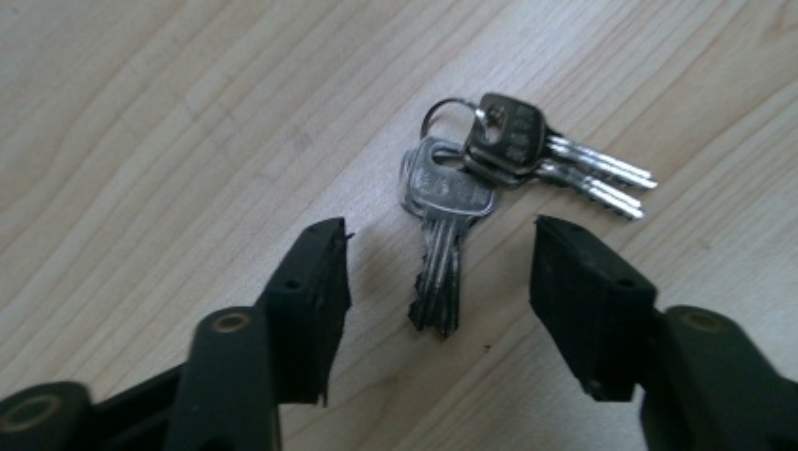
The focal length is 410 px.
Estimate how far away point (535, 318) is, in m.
0.112
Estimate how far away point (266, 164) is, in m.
0.121
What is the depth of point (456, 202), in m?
0.112
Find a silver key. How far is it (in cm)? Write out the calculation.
Position in the image: (446, 198)
Edge pixels: (447, 141), (447, 335)
Size in the image = 335 - 141 = 194 px
Actual size ~ 5.4 cm
Distance from the camera = focal length * actual size / size in the image = 410 * 5.4 / 194 = 11.4 cm
